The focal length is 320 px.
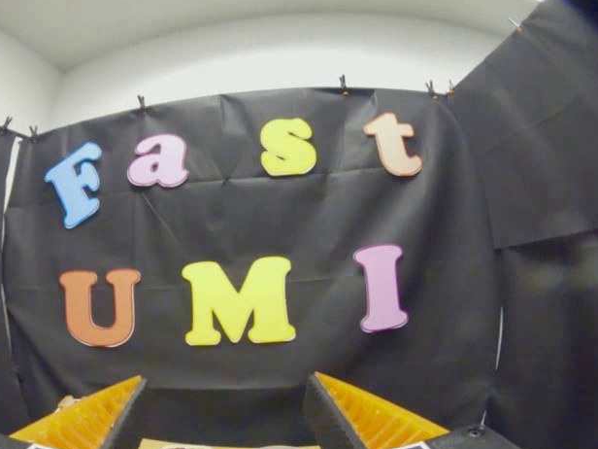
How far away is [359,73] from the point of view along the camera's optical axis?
60.62 inches

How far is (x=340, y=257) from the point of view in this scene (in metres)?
1.01

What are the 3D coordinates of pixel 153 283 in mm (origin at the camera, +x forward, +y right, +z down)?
(911, -461, 211)

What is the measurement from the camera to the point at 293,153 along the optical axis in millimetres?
1113

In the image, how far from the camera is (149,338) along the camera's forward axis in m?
0.85

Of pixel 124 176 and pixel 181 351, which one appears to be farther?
pixel 124 176

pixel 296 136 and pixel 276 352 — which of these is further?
pixel 296 136

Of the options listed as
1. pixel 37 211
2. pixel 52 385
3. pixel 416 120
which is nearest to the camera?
pixel 52 385

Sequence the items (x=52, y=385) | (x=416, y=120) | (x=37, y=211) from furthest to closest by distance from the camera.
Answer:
(x=416, y=120) > (x=37, y=211) > (x=52, y=385)

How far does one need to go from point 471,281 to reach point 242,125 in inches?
40.91

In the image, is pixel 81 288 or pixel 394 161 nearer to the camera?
pixel 81 288

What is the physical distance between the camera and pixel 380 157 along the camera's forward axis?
1129 millimetres

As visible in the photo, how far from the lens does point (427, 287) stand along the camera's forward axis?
0.98 m

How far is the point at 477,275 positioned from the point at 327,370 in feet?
2.08

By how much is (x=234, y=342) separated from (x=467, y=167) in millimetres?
1133

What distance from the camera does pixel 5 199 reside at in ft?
2.79

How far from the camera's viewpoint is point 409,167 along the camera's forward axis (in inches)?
44.05

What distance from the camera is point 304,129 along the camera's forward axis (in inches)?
45.14

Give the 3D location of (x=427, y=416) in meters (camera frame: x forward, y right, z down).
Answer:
(0.833, 0.504, 0.708)

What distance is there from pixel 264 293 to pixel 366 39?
1.88 meters

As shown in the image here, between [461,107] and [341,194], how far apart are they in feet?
2.53

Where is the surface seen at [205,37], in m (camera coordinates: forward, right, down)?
(1.676, -0.508, -1.438)

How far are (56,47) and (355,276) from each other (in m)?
2.77
